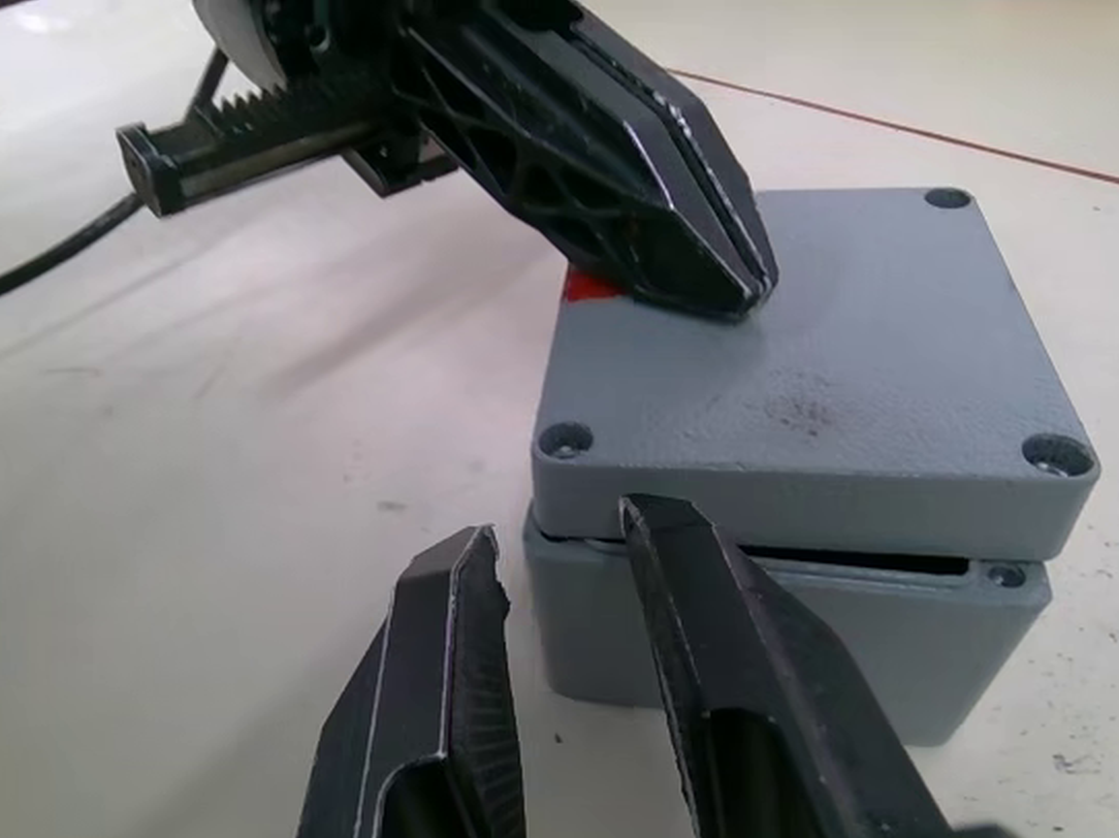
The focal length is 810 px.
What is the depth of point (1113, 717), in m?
0.13
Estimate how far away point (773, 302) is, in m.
0.13
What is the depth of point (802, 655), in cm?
7.2
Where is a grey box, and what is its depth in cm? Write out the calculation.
Pixel: (884, 411)
Edges: (552, 354), (1057, 380)
Apparent size = sqrt((1057 - 552)^2 + (380 - 354)^2) = 506 px
Actual size ≈ 6.9 cm
Depth = focal length * actual size / apparent size = 810 * 6.9 / 506 = 11.0 cm
